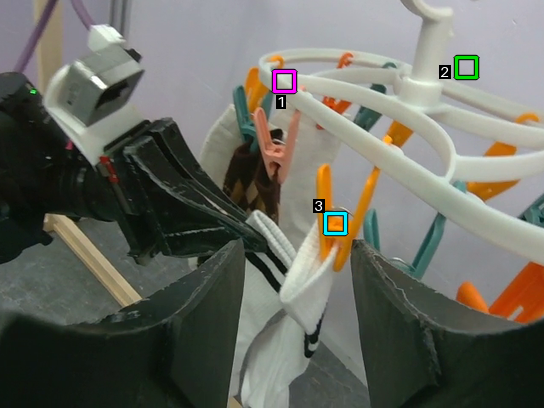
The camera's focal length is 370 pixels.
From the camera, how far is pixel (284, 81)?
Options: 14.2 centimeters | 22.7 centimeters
22.7 centimeters
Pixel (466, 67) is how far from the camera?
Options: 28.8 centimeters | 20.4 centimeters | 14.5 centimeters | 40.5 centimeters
40.5 centimeters
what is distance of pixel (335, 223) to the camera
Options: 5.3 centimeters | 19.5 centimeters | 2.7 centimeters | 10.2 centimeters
19.5 centimeters
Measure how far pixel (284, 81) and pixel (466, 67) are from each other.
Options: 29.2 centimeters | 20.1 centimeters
29.2 centimeters
